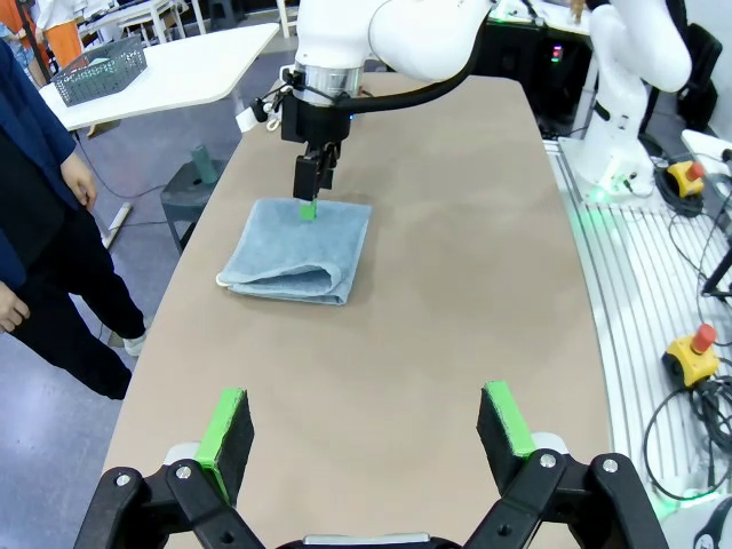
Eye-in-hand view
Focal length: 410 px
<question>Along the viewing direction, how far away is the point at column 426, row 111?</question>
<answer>Approximately 79.9 cm.</answer>
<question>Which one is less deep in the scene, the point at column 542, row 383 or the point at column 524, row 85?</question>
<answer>That would be the point at column 542, row 383.</answer>
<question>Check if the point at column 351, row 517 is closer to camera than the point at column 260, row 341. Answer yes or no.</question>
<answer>Yes</answer>
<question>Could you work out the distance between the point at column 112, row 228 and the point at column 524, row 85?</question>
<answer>Roughly 227.1 cm.</answer>
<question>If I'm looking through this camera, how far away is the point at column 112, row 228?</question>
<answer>That's 194.0 cm.</answer>
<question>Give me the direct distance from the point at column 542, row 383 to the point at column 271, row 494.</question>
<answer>Straight line: 32.9 cm.</answer>
